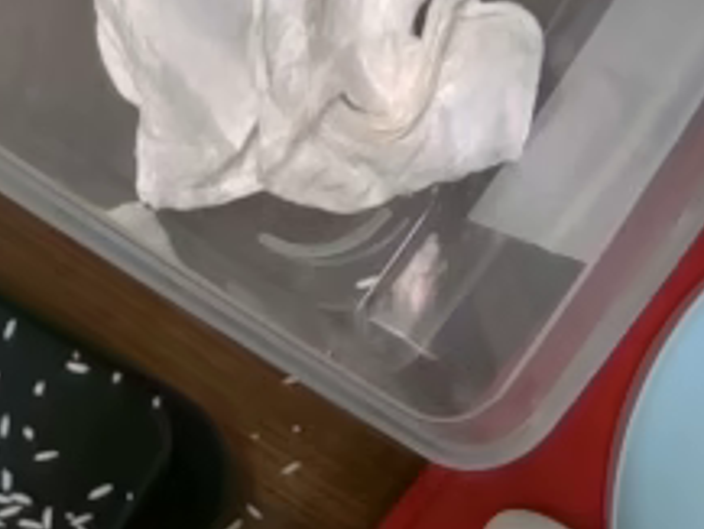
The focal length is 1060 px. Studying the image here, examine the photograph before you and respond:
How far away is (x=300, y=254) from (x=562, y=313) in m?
0.092

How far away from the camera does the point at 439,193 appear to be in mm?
297

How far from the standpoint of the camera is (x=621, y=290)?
21.7 centimetres

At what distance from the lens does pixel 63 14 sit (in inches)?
10.71

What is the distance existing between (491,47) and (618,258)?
86mm

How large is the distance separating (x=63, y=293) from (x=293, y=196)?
0.070 meters

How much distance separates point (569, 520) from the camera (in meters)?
0.334

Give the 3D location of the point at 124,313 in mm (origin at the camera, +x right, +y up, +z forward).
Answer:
(-64, -13, 291)

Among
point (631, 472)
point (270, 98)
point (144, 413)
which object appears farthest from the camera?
point (631, 472)

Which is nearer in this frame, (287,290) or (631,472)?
(287,290)

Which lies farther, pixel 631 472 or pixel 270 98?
pixel 631 472

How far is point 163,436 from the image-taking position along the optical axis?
29.7 centimetres

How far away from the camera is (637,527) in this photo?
33.4 centimetres

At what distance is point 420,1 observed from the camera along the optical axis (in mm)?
285

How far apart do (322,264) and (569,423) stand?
94 millimetres

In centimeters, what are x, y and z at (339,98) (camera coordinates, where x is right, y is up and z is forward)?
(-0.4, 4.3, 27.3)

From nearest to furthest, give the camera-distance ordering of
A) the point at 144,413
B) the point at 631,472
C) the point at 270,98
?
the point at 270,98
the point at 144,413
the point at 631,472

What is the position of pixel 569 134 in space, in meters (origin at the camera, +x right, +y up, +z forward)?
(0.054, 0.033, 0.268)

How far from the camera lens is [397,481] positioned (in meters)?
0.321

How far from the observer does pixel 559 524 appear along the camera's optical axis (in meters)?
0.333

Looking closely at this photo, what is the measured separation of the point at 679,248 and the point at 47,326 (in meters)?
0.164
